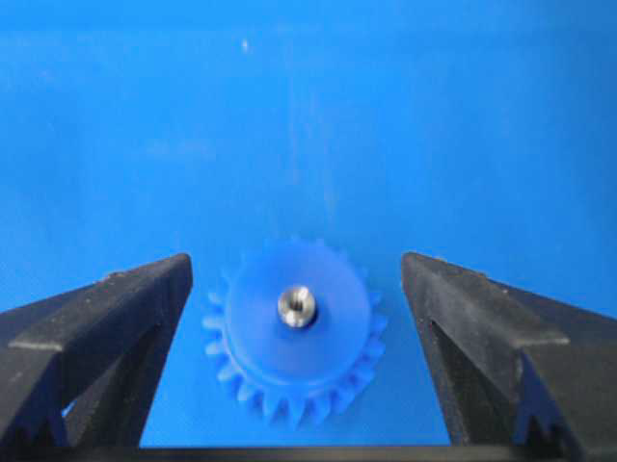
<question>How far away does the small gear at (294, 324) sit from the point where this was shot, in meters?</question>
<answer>Its depth is about 0.205 m.</answer>
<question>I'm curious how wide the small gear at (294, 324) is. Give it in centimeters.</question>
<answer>6.1 cm, roughly.</answer>
